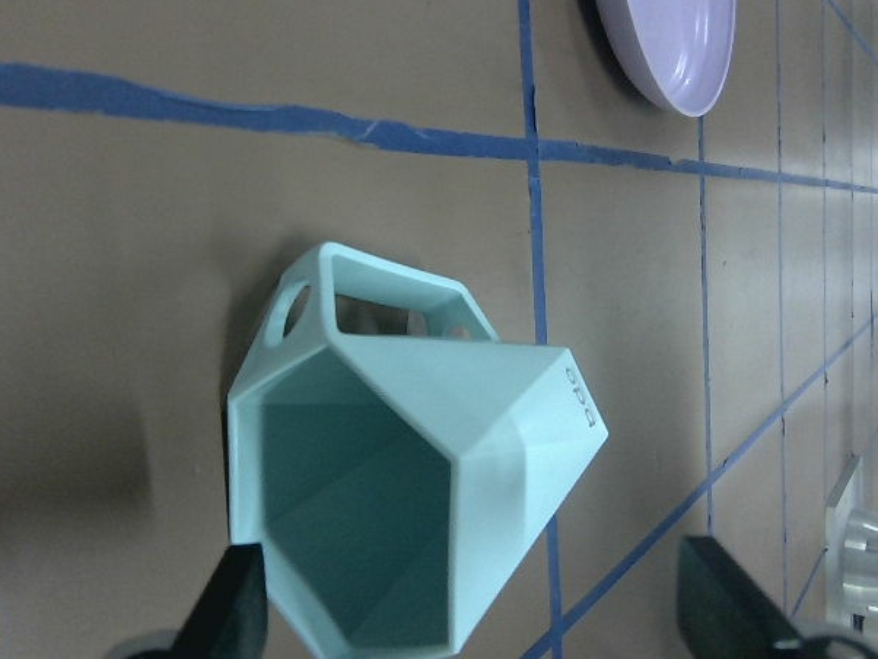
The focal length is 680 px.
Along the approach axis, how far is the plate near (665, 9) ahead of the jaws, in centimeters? 29.0
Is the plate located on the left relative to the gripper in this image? No.
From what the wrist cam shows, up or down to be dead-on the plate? up
